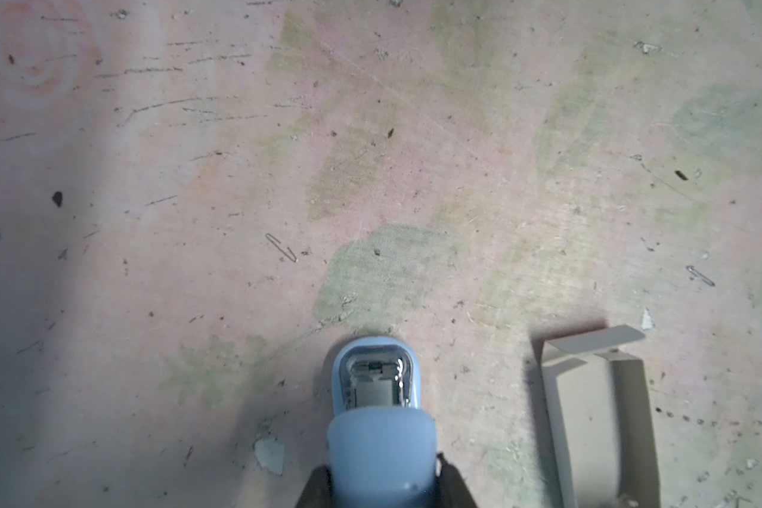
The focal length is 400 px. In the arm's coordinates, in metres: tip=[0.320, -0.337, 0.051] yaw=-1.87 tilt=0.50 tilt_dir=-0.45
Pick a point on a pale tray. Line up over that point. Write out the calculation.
Pale tray: pixel (598, 418)
Going straight down, the gripper lands at: (378, 484)
Error right in the image ~ 0.082 m
Error up in the image ~ -0.003 m
Image right, in the arm's axes = (cos(yaw), sin(yaw)) = (cos(-1.87), sin(-1.87)) = (-0.295, -0.956)
Image up, in the arm's axes = (-sin(yaw), cos(yaw)) = (0.956, -0.295)
Move = error right * image right + error up * image up = 0.082 * (-0.295, -0.956) + (-0.003) * (0.956, -0.295) = (-0.027, -0.078) m
New position = tip + move = (0.320, -0.337) + (-0.027, -0.078) = (0.293, -0.415) m
Length of the move = sqrt((-0.027)**2 + (-0.078)**2) = 0.083 m
Already lined up (within 0.02 m)? 0.083 >= 0.02, so no
